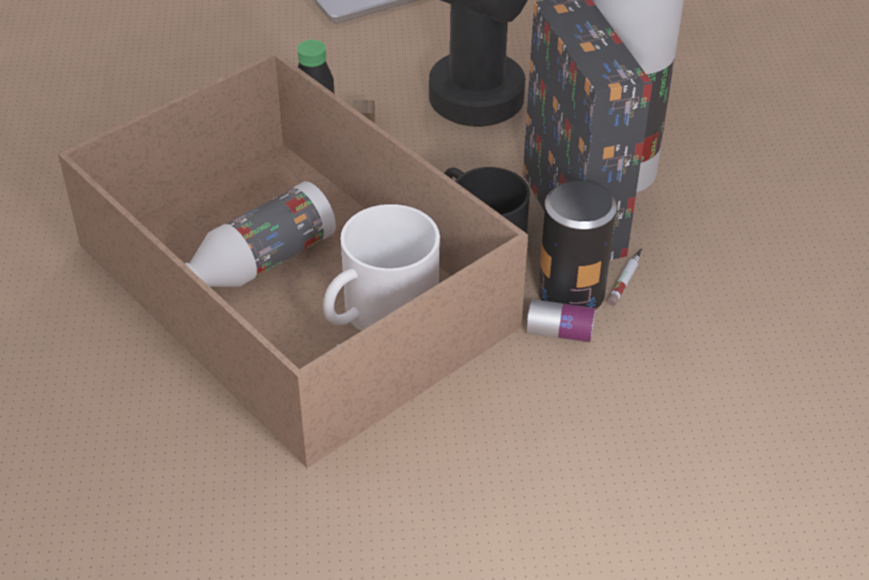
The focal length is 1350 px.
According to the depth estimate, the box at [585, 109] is one hundred twenty-four centimetres from the camera.
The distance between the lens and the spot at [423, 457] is one hundred nineteen centimetres.
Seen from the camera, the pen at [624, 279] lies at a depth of one hundred thirty-three centimetres.
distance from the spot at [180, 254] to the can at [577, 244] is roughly forty-one centimetres
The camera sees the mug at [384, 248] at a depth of one hundred thirty-two centimetres.
